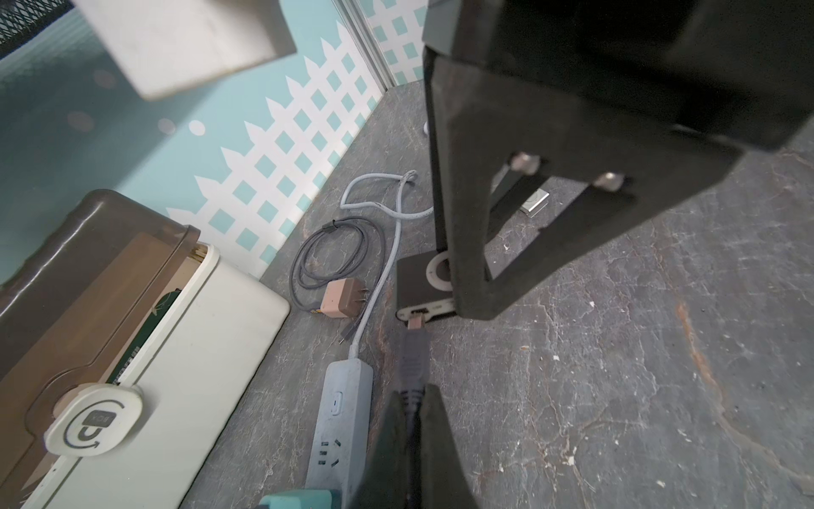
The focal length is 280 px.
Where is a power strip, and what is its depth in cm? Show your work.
Position in the image: (343, 419)
Opposite edges: (316, 427), (367, 436)
Apparent span = √((367 − 316)² + (436 − 427)²) = 52 px
Physical span ≈ 4.9 cm
Depth = focal length × physical span / apparent span = 280 × 4.9 / 52 = 26.4 cm
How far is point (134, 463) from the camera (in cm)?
27.3
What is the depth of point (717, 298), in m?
0.21
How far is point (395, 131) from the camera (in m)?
0.56
